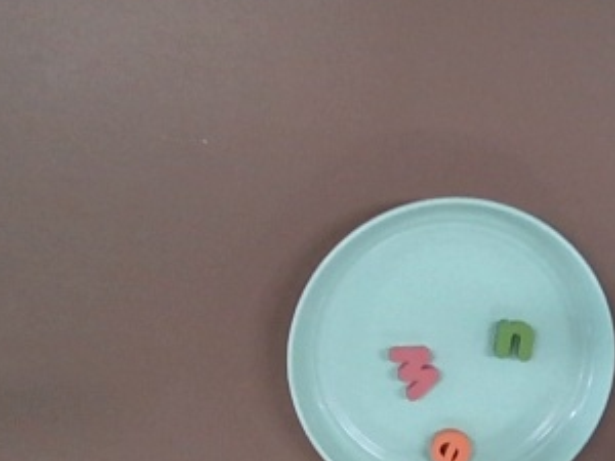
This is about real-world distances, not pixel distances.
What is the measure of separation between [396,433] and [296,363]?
3.22 inches

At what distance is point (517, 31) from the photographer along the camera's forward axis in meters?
0.463

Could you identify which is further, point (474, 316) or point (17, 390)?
point (17, 390)

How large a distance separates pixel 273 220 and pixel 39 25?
0.547 feet

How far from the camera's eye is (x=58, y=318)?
511mm

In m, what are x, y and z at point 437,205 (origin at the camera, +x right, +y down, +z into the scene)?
(0.075, -0.014, 0.456)

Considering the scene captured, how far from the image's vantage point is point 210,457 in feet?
1.684

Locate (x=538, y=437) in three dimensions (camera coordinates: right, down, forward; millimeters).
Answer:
(146, 131, 479)

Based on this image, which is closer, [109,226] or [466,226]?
[466,226]

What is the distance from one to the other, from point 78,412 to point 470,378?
0.248m

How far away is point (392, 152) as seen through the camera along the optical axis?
47.8cm

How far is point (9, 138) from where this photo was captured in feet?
1.642

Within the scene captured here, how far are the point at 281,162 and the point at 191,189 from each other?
56 mm

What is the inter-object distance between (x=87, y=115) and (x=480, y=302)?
0.255m

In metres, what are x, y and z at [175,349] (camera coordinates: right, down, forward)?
(-0.080, 0.075, 0.506)

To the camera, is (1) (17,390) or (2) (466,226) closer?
(2) (466,226)

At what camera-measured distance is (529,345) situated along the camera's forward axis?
474 mm

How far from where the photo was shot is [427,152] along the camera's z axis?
0.476 meters

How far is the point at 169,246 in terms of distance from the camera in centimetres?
49.9

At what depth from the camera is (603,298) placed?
448 mm

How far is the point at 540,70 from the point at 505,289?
0.131 m
